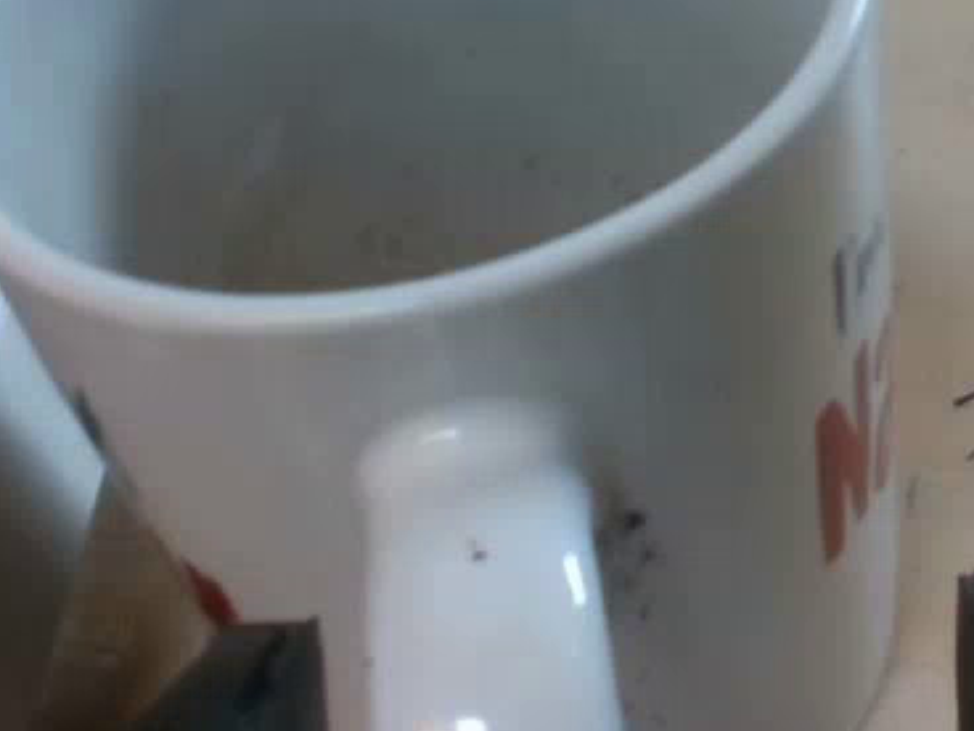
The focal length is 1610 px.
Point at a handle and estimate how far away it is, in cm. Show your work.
Location: (512, 716)
Edges: (371, 712), (611, 671)
Span in pixels = √((611 − 371)² + (712 − 671)²) = 243 px
True span ≈ 1.6 cm
Distance from the camera = focal length × true span ÷ span in pixels = 1610 × 1.6 ÷ 243 = 10.6 cm
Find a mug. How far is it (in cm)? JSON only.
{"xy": [419, 80], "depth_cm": 18.2}
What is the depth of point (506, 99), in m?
0.184
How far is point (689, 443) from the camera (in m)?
0.132
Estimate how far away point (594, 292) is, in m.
0.118
